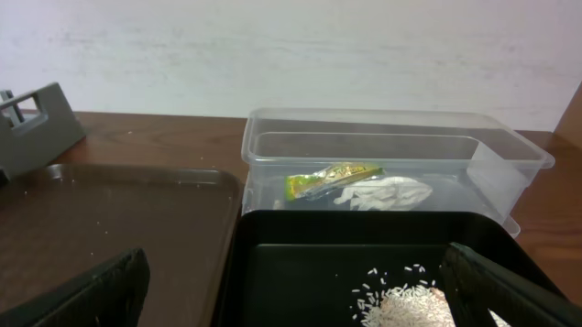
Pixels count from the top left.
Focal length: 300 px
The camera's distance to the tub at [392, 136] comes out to 40.3 centimetres.
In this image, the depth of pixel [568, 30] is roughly 52.9 centimetres.
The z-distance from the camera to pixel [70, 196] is 37.4 centimetres.
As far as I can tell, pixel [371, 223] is 31.6 centimetres from the camera.
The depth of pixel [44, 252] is 29.8 centimetres.
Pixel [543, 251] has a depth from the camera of 33.5 centimetres.
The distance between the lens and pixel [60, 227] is 32.8 centimetres.
